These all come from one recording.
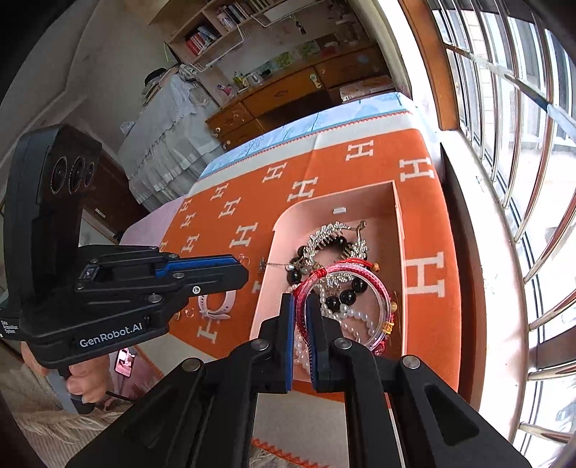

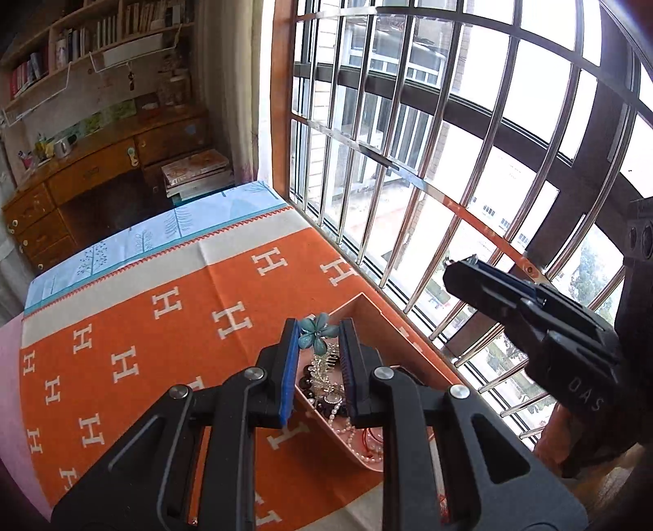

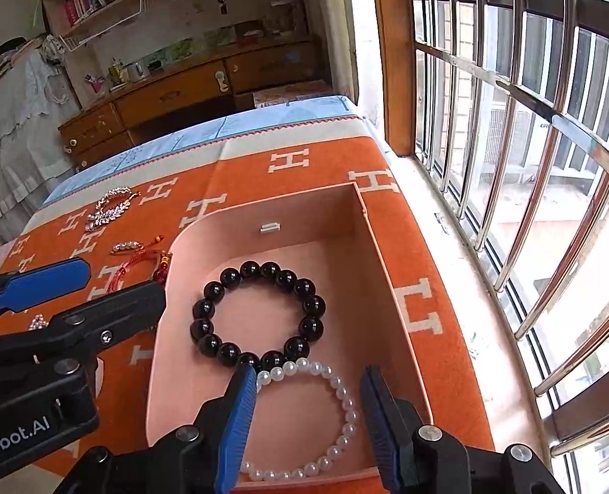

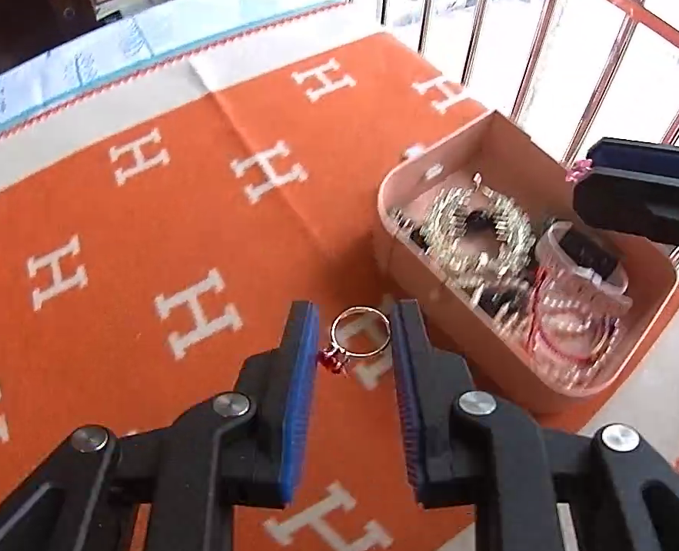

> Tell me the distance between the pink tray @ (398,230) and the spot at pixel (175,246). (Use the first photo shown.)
Approximately 20.5 inches
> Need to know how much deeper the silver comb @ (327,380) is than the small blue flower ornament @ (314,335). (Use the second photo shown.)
Approximately 5.2 inches
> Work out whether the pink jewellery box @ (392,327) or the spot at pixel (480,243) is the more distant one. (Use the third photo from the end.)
The spot at pixel (480,243)
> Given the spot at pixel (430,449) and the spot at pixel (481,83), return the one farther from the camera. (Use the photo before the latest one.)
The spot at pixel (481,83)
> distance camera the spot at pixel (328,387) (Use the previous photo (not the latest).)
Approximately 6.3 inches
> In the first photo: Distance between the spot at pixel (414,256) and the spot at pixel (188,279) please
Approximately 8.0 inches
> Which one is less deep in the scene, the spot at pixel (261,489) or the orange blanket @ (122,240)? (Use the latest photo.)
The spot at pixel (261,489)
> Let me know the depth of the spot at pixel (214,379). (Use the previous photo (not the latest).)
Approximately 6.9 inches
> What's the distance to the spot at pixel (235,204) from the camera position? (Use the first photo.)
Approximately 17.6 inches
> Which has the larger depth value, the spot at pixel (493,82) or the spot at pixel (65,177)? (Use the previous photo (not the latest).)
The spot at pixel (65,177)
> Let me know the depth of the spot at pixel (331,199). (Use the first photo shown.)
Approximately 9.9 inches
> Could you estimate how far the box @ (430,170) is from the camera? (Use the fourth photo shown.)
Approximately 12.1 inches
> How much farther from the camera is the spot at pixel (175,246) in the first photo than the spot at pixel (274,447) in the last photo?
16.7 inches
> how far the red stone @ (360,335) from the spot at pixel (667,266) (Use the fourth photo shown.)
Approximately 8.0 inches
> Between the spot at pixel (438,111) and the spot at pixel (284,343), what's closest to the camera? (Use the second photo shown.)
The spot at pixel (284,343)
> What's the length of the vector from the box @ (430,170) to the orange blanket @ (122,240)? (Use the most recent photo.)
Approximately 8.6 inches
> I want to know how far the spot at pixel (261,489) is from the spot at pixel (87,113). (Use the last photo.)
Approximately 16.2 inches
